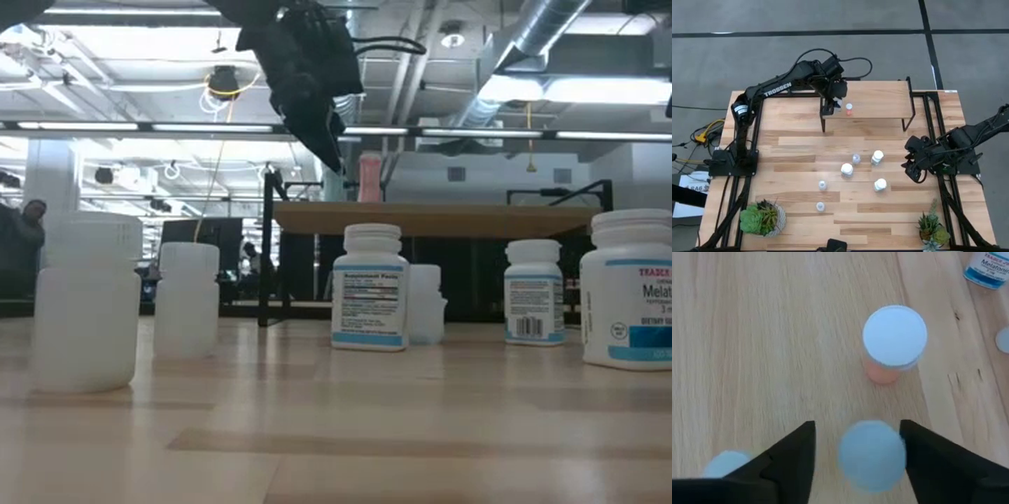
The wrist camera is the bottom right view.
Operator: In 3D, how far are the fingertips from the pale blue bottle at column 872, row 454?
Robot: 0.018 m.
